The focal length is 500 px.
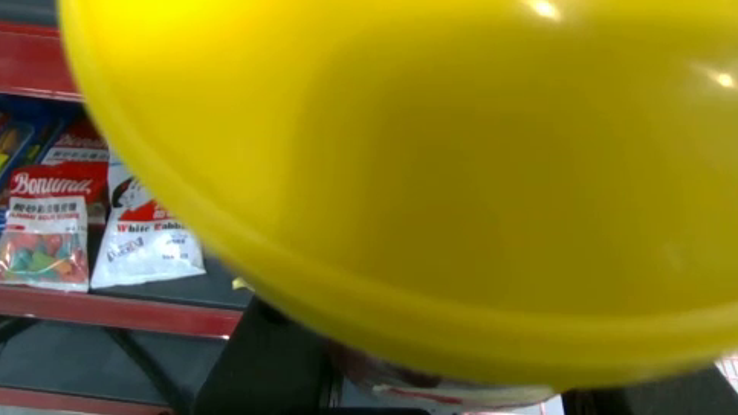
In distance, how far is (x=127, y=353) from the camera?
1006mm

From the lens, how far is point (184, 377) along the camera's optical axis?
38.68 inches

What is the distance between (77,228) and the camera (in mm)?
655

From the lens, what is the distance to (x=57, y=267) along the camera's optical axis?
2.123ft

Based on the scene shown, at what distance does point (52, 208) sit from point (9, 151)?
13.8 centimetres

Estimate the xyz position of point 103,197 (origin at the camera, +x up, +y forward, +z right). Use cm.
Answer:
(1.4, 67.6, -34.9)

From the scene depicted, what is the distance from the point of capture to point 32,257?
651 millimetres

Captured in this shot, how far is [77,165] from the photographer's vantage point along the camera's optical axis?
69.9 centimetres

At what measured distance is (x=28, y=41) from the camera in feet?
0.93

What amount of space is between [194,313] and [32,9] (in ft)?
1.42

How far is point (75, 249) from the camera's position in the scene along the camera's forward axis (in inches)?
25.68

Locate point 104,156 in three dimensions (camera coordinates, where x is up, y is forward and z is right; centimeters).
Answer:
(7.2, 71.8, -36.9)

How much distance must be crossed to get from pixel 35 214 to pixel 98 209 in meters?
0.07

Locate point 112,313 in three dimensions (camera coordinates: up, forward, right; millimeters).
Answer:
(-135, 661, -327)

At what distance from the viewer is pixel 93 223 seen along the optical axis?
0.67 metres
